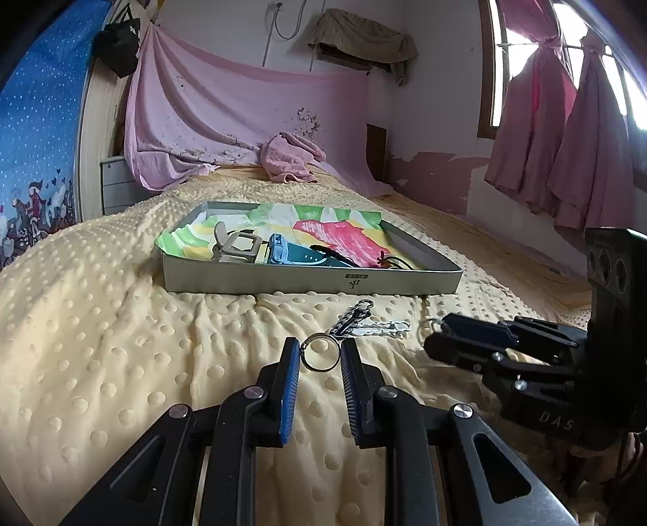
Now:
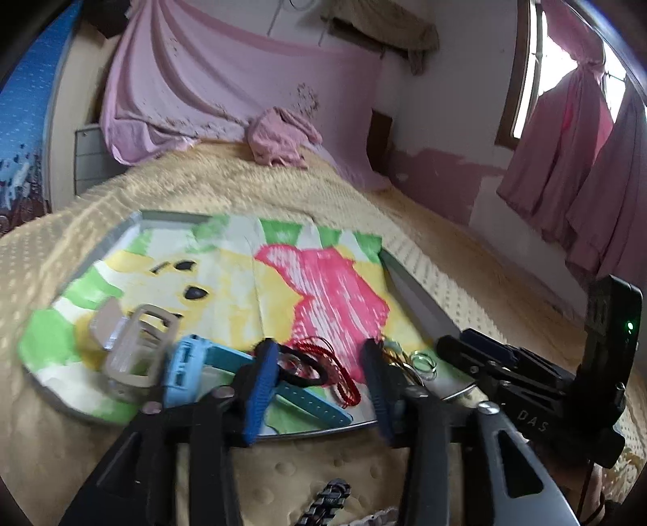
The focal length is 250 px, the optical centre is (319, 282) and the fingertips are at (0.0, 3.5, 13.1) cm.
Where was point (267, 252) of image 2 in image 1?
[301, 224]
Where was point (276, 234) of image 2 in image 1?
[306, 214]
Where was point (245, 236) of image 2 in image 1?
[284, 216]
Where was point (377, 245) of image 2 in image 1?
[378, 218]
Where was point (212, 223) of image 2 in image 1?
[260, 209]
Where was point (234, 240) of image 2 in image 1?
[277, 219]
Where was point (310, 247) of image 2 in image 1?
[330, 221]
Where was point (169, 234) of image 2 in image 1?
[229, 217]
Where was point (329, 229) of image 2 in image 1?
[342, 209]
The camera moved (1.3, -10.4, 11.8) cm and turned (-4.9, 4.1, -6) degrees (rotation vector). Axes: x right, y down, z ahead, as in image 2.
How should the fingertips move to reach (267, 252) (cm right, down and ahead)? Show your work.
In image 1: (301, 224)
Lens distortion: small
Corrected for the turn = (301, 224) rotated by (4.9, -4.1, 6) degrees = (290, 198)
Disparity in y = 198 − 252 = -54 px
Pixels from centre = 198 − 282 = -84 px
Depth = (focal length × move down − pixels from centre × move ahead) / disparity = (250 × (-10.4) − (-84) × 11.8) / (-54) = (-2600 − (-991.2)) / (-54) = -1608.8 / (-54) = 29.8 cm
Right of the camera = (x − centre x) × depth / focal length = (267 − 319) × 29.8 / 250 = -6.2 cm
Down from the camera = (y − centre y) × depth / focal length = (252 − 282) × 29.8 / 250 = -3.6 cm
From the fingertips = (right, down, depth) − fingertips = (-6.2, -3.6, 29.8) − (0.0, 3.5, 13.1) = (-6.2, -7.1, 16.7) cm
If I closed now, would that point be between the fingertips? no
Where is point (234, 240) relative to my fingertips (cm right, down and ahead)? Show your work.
In image 1: (277, 219)
Lens distortion: small
Corrected for the turn = (277, 219) rotated by (4.9, -4.1, 6) degrees = (265, 189)
Disparity in y = 189 − 240 = -51 px
Pixels from centre = 189 − 282 = -93 px
Depth = (focal length × move down − pixels from centre × move ahead) / disparity = (250 × (-10.4) − (-93) × 11.8) / (-51) = (-2600 − (-1097.4)) / (-51) = -1502.6 / (-51) = 29.5 cm
Right of the camera ≈ -10.5 cm
Down from the camera ≈ -5.1 cm
From the fingertips = (right, down, depth) − fingertips = (-10.5, -5.1, 29.5) − (0.0, 3.5, 13.1) = (-10.5, -8.6, 16.4) cm
If I closed now, would that point be between the fingertips? no
